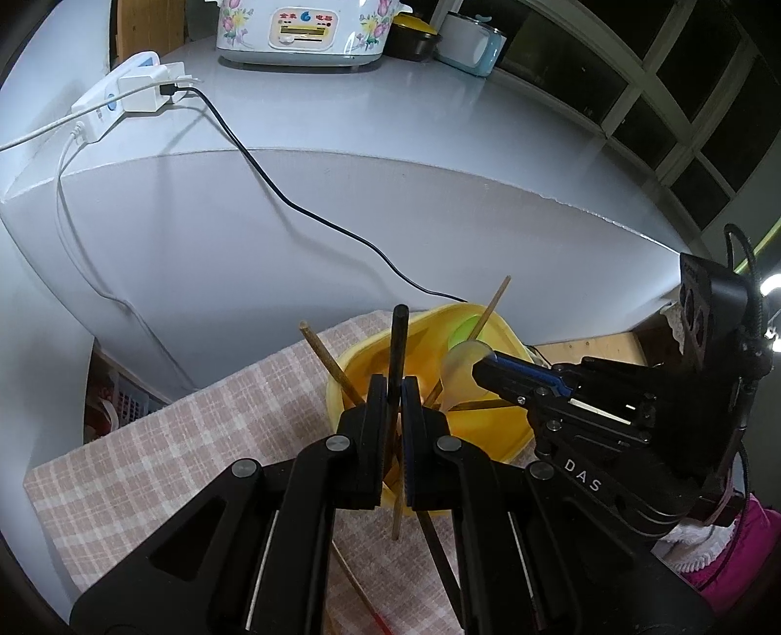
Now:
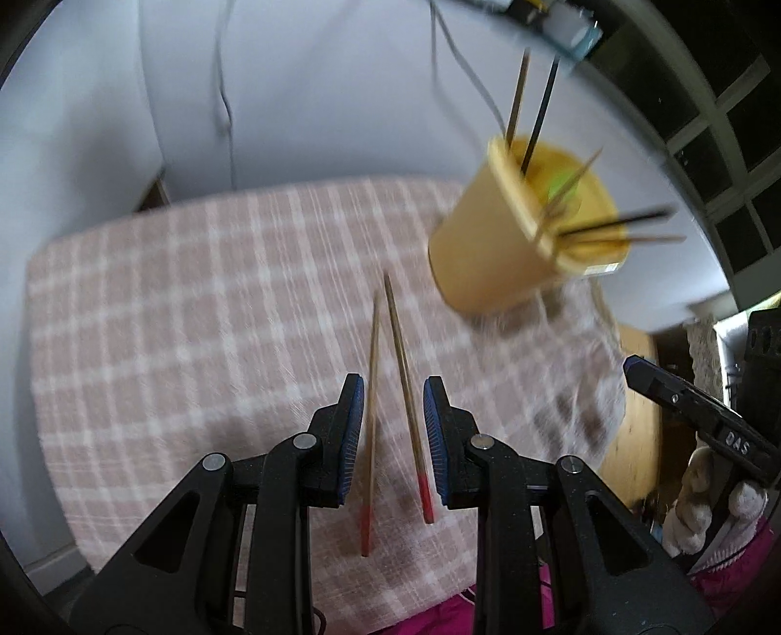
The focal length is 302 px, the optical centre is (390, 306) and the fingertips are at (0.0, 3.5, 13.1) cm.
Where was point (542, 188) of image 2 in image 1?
[438, 341]
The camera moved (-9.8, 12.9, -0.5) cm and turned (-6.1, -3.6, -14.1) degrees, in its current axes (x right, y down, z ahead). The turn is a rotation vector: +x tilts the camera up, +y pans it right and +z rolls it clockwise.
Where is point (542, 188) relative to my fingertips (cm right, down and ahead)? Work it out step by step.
Same point in image 1: (438, 341)
Lens distortion: too large to triangulate
Depth by eye ≈ 24.7 cm
Right of the camera ≈ 14.7 cm
Down from the camera ≈ -11.4 cm
Offset = (right, down, depth) - fingertips = (14.7, -11.4, 24.7) - (0.0, 3.5, 13.1) = (14.7, -14.9, 11.6) cm
Between the fingers? no
